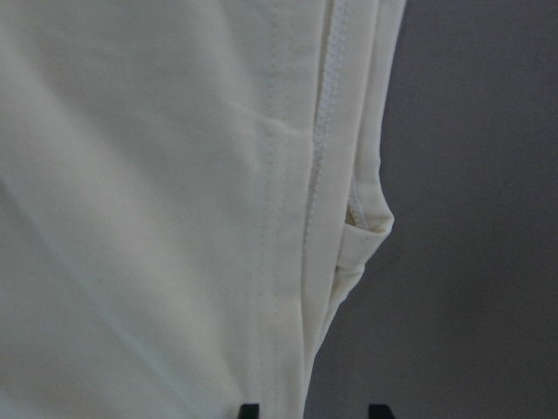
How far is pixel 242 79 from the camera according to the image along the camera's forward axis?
0.156 metres

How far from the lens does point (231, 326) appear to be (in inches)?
6.69

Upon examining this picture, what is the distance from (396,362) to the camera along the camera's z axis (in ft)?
0.665

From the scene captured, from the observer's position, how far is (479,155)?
0.190 meters

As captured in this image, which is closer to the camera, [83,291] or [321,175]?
[83,291]

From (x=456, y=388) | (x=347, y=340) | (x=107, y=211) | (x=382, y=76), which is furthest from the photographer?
(x=456, y=388)

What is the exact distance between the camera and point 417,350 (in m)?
0.204

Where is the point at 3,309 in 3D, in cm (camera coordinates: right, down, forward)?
(-10.0, 3.6, 14.5)

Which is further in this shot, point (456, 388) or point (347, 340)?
point (456, 388)

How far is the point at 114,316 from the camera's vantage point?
5.93 inches

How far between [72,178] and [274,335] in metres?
0.102

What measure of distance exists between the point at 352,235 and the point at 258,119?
2.57 inches

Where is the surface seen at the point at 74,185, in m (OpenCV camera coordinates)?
(-0.072, -0.008, 0.140)

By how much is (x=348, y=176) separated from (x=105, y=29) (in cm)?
10.8

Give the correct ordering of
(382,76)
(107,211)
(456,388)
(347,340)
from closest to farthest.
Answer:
(107,211)
(382,76)
(347,340)
(456,388)

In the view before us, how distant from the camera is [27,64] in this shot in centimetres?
13.9

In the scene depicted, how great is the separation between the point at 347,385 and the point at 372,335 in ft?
0.092

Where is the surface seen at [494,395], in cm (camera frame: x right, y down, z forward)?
(11.8, 10.3, 22.1)

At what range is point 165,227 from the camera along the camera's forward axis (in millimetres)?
157

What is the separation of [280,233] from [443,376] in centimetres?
12.2

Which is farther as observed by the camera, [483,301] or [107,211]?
[483,301]

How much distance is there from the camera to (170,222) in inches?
6.23

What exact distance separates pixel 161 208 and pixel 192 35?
66mm
